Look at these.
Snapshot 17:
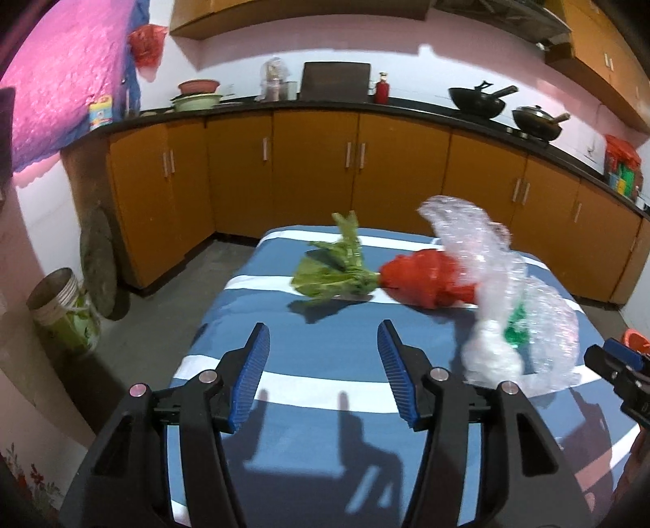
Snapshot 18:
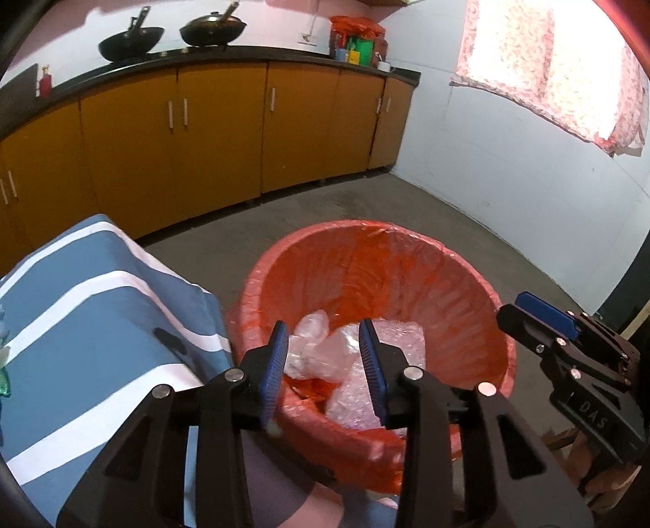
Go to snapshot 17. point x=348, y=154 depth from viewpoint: 96.8 cm
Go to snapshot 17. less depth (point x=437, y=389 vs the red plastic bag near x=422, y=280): point x=437, y=389
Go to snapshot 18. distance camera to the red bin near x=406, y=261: 33.4 cm
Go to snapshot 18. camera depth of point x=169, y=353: 15.6 cm
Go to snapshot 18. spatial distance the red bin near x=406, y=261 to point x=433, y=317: 9.3 cm
